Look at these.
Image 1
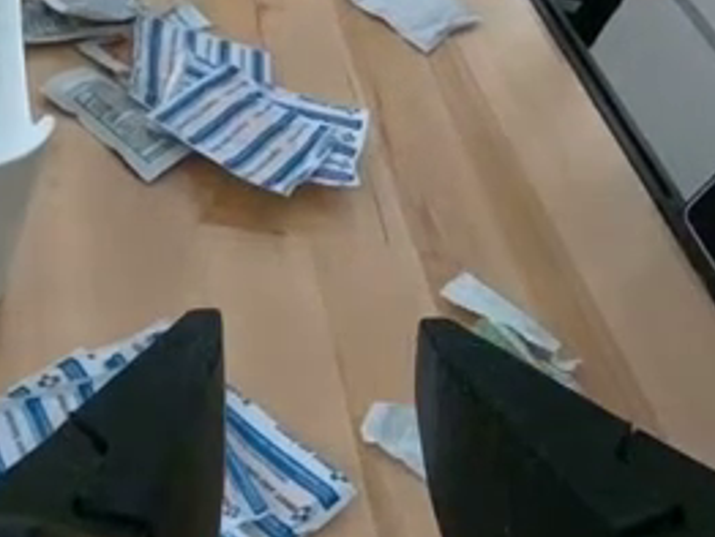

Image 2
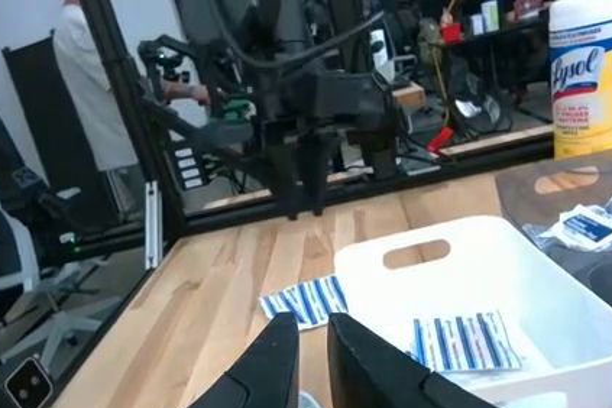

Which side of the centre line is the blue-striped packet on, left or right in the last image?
Right.
